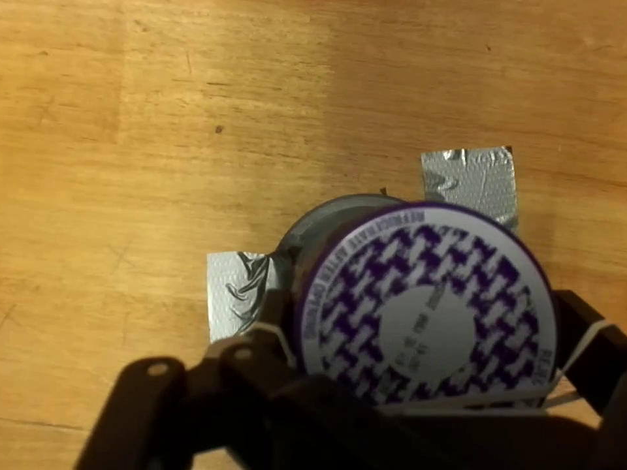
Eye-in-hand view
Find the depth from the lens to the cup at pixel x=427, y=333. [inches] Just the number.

5.2

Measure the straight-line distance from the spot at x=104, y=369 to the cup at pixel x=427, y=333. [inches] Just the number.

7.5

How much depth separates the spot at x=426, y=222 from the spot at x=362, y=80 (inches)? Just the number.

4.8

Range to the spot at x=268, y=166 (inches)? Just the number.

10.0

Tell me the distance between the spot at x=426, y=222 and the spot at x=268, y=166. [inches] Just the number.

5.4

